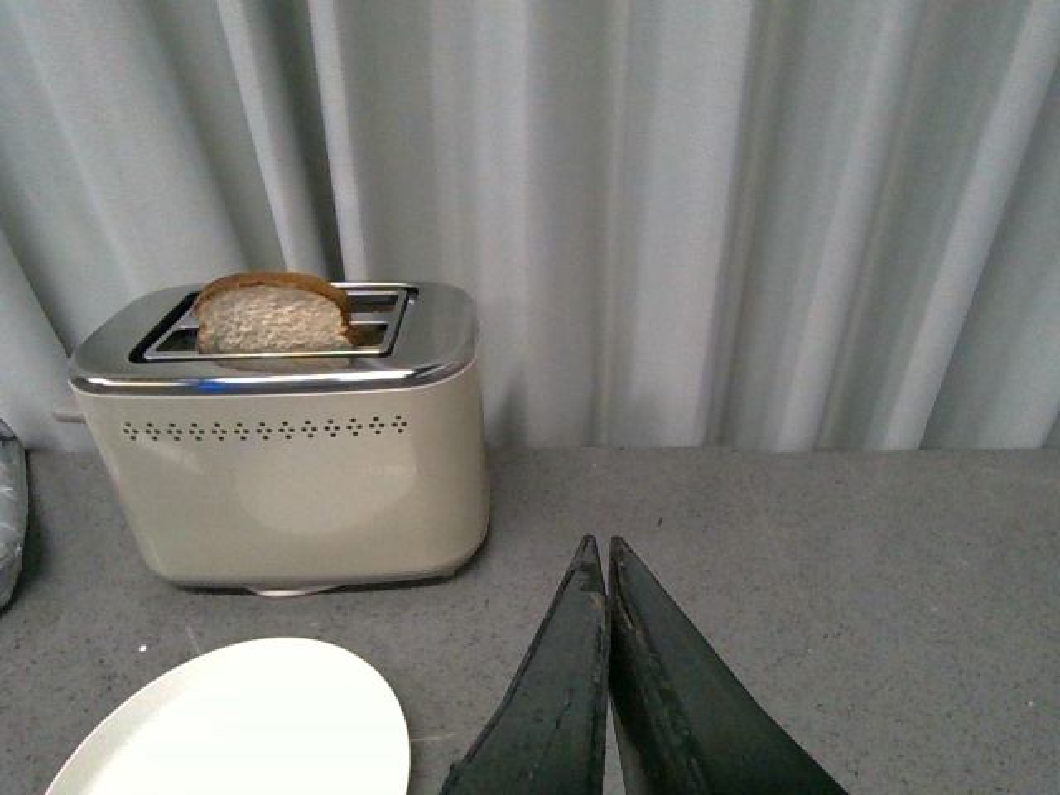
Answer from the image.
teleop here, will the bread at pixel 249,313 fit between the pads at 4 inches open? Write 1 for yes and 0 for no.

1

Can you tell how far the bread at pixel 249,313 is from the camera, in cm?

~39.2 centimetres

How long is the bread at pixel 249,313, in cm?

~9.1 centimetres

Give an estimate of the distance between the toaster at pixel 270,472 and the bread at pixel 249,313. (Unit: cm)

~9.8 centimetres

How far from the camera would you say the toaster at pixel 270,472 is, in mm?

~408 millimetres

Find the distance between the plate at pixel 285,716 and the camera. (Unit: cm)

~38.7 centimetres

